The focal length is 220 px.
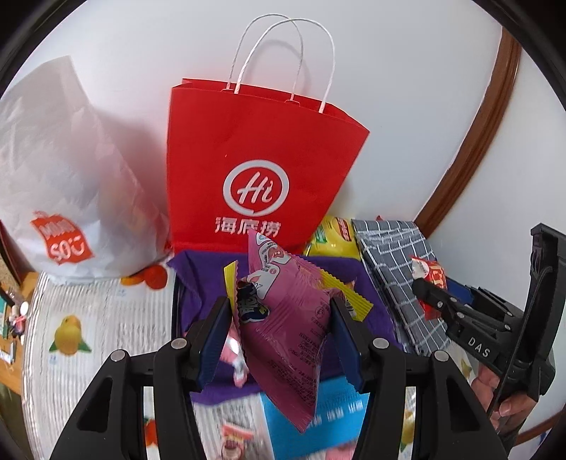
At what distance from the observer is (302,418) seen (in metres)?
0.10

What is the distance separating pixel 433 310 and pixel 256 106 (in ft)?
0.85

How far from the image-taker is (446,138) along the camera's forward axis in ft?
1.27

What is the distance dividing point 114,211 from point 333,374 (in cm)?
33.8

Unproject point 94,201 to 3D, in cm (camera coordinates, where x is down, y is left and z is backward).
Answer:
(-4.7, 19.6, -16.7)

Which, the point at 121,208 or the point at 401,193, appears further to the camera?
the point at 401,193

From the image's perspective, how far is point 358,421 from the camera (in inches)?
7.02

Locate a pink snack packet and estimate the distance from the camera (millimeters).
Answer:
(283, 336), 101 millimeters

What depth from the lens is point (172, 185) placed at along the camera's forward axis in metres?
0.23

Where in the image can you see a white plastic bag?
(60, 177)

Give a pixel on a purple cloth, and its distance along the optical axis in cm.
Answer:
[198, 276], 32.2 cm

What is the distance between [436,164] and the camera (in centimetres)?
45.5

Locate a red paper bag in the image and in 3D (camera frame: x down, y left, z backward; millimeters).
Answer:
(255,152), at (-105, 26, -228)

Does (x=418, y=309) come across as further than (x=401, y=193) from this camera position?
No

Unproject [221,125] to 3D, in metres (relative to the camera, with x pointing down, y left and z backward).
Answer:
(-0.124, 0.059, -0.194)

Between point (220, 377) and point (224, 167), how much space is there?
0.838ft

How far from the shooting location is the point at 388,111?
0.32 metres

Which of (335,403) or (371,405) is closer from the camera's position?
(371,405)

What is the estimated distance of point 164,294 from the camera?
290 mm

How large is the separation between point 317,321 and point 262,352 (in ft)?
0.11

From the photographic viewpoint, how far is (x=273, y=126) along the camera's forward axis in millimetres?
207
